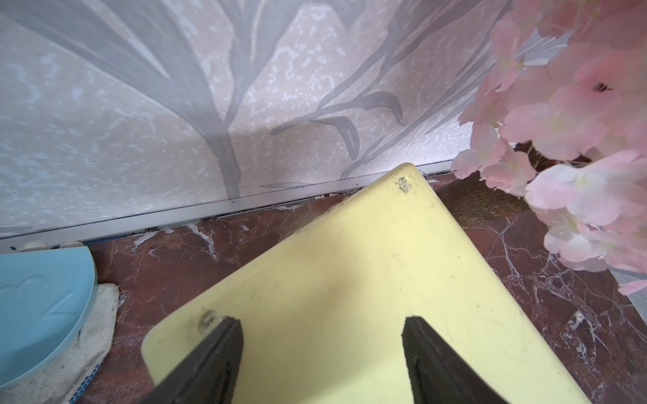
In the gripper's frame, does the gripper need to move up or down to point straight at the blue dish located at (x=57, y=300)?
down
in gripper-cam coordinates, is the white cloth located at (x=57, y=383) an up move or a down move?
down
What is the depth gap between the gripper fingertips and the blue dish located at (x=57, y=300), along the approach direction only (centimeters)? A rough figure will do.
12cm
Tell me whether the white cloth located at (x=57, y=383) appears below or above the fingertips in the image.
below
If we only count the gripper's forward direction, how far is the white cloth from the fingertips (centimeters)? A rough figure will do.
7cm
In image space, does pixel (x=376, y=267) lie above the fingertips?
yes
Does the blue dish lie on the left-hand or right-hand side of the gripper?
left
